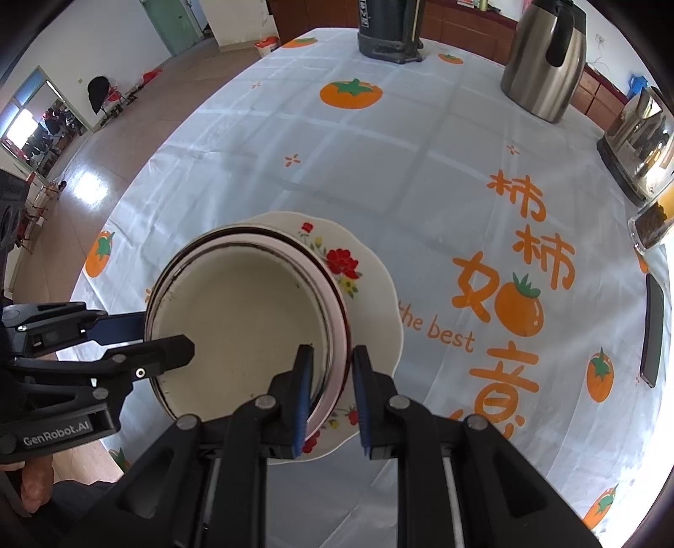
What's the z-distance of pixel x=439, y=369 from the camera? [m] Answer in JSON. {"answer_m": 0.180}
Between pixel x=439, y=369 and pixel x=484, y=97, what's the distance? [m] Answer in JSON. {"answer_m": 0.412}
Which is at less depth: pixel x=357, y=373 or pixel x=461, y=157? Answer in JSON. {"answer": "pixel x=357, y=373"}
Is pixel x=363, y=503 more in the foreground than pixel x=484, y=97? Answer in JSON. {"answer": true}
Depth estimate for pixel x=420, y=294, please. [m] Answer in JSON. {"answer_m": 0.200}
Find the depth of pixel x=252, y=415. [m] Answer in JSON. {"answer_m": 0.072}
